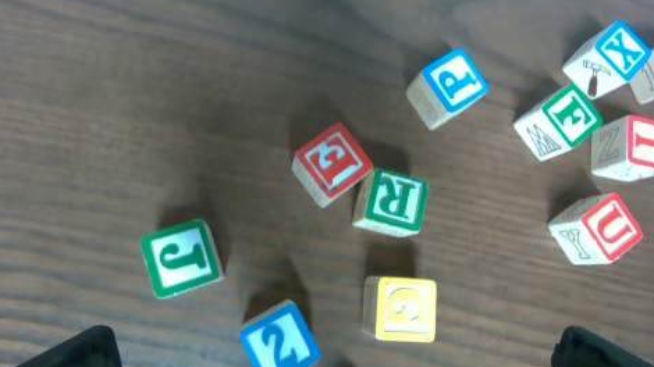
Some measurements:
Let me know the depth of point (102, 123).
246 mm.

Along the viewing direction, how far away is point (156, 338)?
That's 229 mm.

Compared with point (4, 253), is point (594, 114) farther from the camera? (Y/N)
Y.

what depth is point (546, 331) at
Maybe 262 mm.

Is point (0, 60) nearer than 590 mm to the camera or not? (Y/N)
Y.

